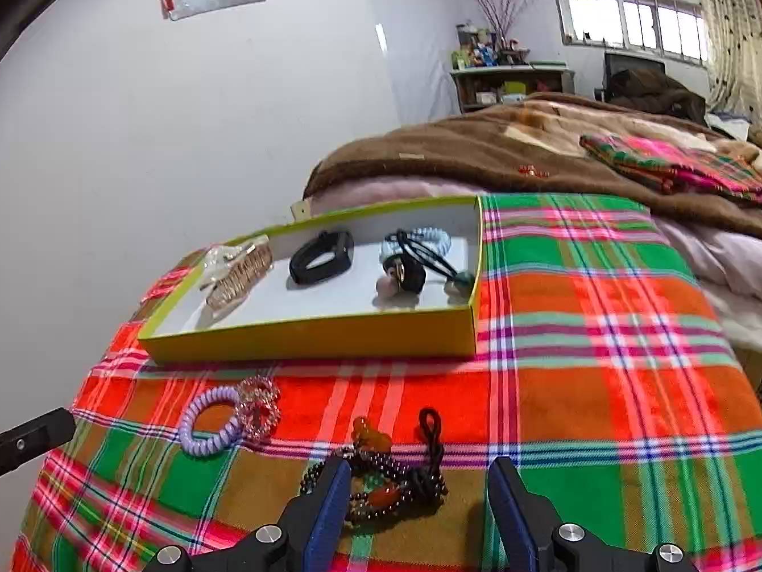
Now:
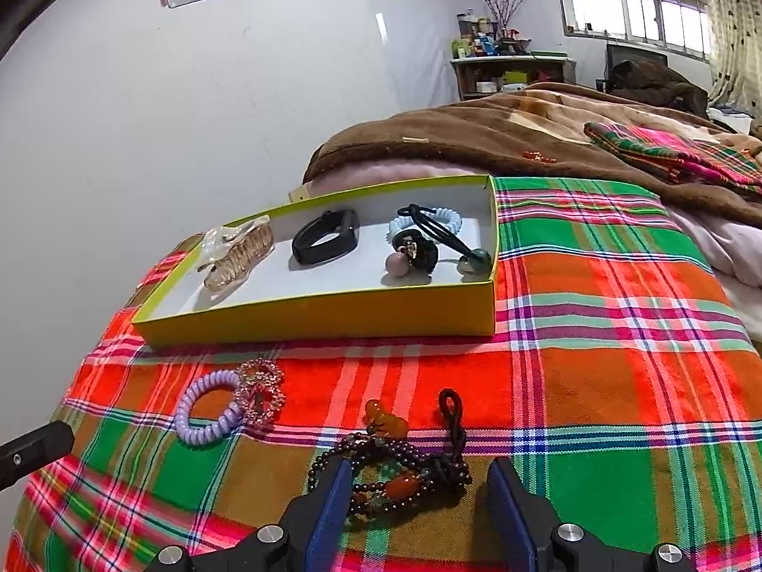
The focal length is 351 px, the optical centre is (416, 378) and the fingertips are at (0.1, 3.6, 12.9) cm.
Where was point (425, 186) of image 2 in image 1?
[417, 208]
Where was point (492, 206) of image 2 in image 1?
[478, 227]
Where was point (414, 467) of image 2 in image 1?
[395, 478]
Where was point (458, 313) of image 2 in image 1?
[442, 335]
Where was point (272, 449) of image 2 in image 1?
[269, 461]
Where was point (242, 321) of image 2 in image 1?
[242, 340]
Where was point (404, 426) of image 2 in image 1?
[387, 441]
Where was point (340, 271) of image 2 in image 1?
[335, 291]
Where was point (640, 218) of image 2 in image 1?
[627, 234]
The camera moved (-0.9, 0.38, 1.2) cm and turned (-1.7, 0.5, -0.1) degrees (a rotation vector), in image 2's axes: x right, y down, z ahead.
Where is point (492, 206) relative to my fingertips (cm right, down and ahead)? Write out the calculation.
Same point in image 1: (478, 227)
Lens distortion: too large to triangulate
Depth by eye ≈ 21.4 cm
Right of the camera ≈ 5.1 cm
Down from the camera ≈ -11.6 cm
Offset = (right, down, depth) − fingertips = (5.1, -11.6, 21.4) − (0.1, 3.6, 12.9) = (5.0, -15.2, 8.5) cm
Between the fingers? no
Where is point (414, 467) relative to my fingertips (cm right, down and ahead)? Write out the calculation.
Same point in image 1: (395, 478)
Lens distortion: small
Without the rotation = (395, 478) rotated by (1.7, -0.5, 0.1) degrees = (392, 467)
Shift in x = 392 − 414 = -22 px
Pixels from centre = 392 − 416 = -24 px
Depth = (focal length × move right − pixels from centre × move ahead) ÷ shift = (351 × (-0.9) − (-24) × 1.2) ÷ (-22) = (-315.9 − (-28.8)) ÷ (-22) = -287.1 ÷ (-22) = 13.1 cm
Right of the camera = (x − centre x) × depth ÷ focal length = (414 − 416) × 13.1 ÷ 351 = -0.1 cm
Down from the camera = (y − centre y) × depth ÷ focal length = (467 − 378) × 13.1 ÷ 351 = 3.3 cm
Offset = (right, down, depth) − fingertips = (-0.1, 3.3, 13.1) − (0.1, 3.6, 12.9) = (-0.2, -0.3, 0.2) cm
Between the fingers? yes
